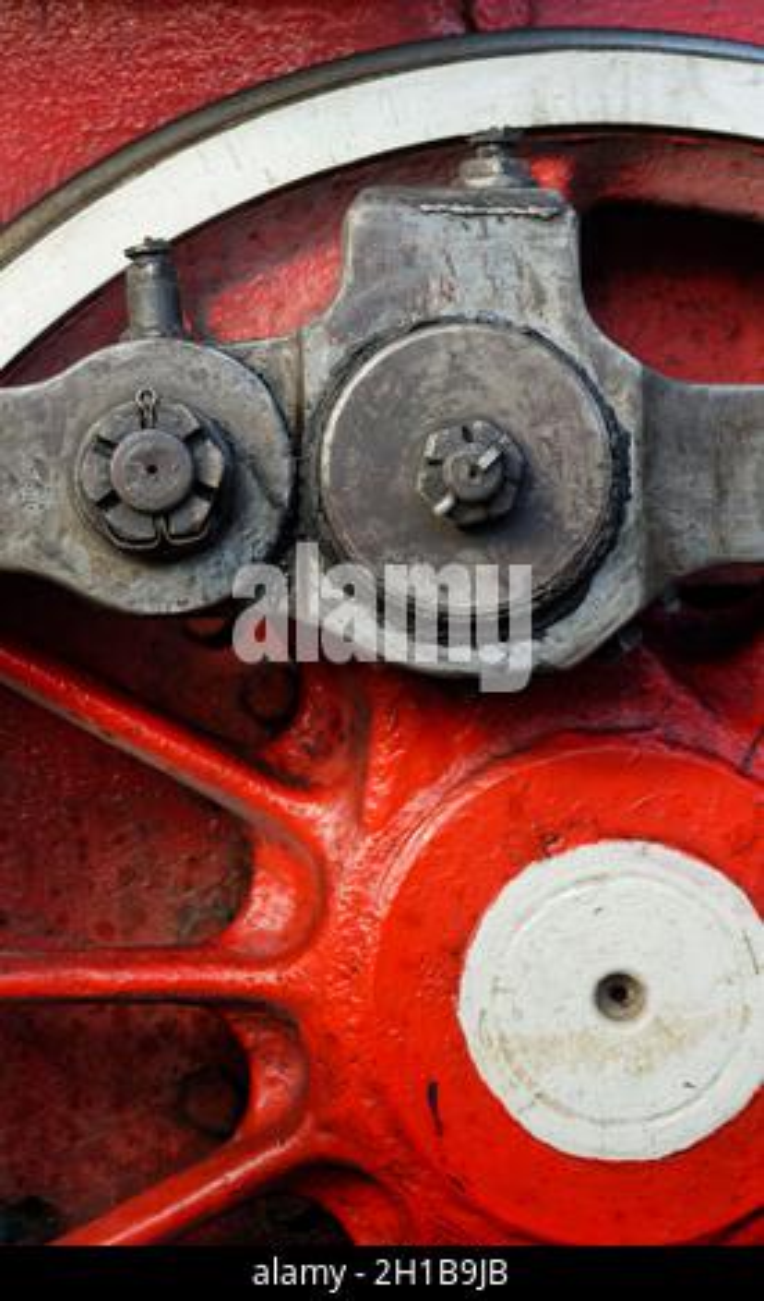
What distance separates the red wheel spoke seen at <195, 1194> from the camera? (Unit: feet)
6.4
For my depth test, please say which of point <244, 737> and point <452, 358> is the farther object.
point <244, 737>
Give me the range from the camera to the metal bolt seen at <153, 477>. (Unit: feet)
5.7
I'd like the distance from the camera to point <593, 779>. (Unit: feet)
6.2
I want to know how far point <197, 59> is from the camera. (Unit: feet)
6.4
